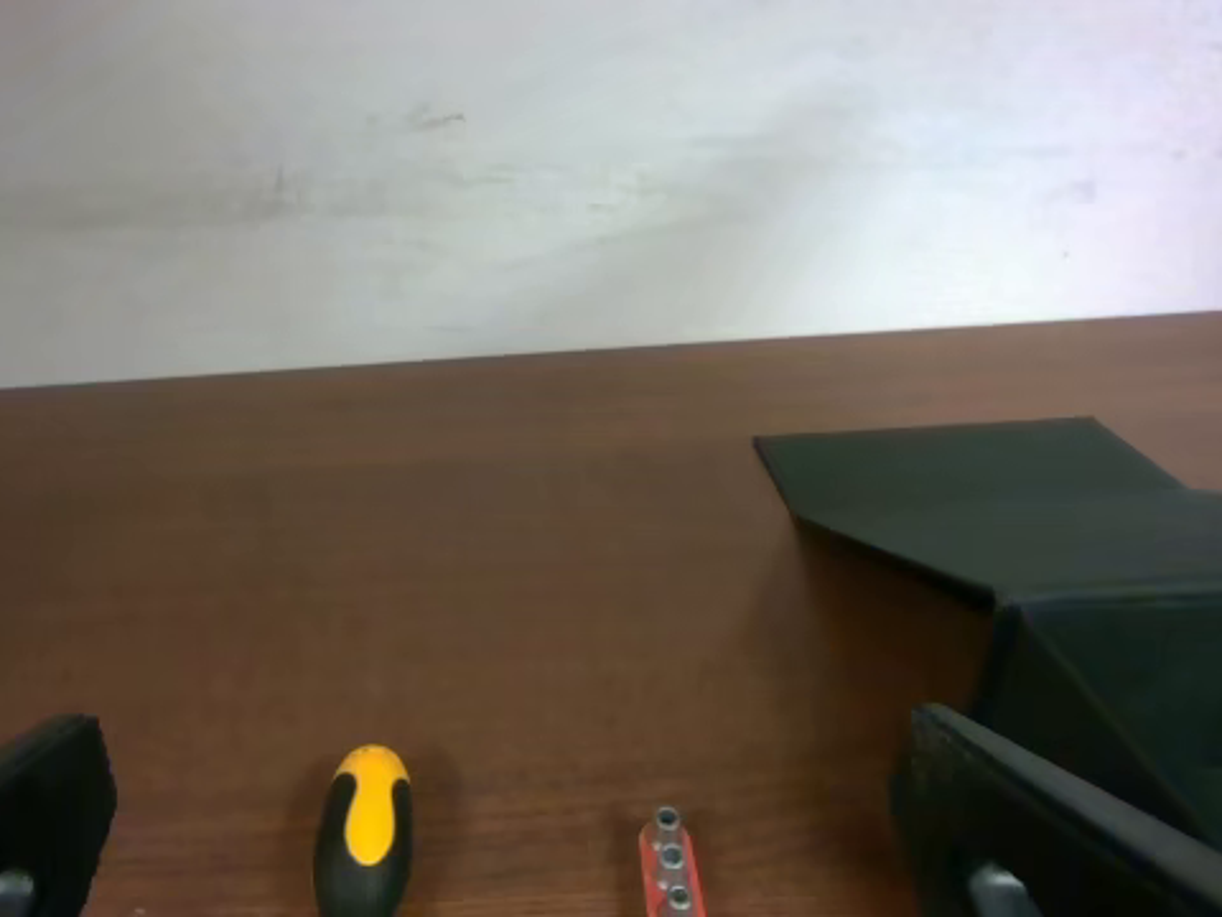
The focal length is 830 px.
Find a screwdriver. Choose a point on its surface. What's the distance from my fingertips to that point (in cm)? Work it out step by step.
Where the fingertips would meet: at (497, 754), depth ≈ 9.5 cm
Screwdriver: at (365, 831), depth ≈ 24.6 cm
Ahead = object depth - fingertip depth = 24.6 - 9.5 = 15.1 cm
Right of the fingertips ≈ -4.1 cm
Down from the fingertips ≈ 7.7 cm
Straight-line distance = √(ahead² + right² + down²) = √(15.1² + (-4.1)² + 7.7²) = 17.4 cm
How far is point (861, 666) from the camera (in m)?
0.334
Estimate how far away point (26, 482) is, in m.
0.494
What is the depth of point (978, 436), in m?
0.485
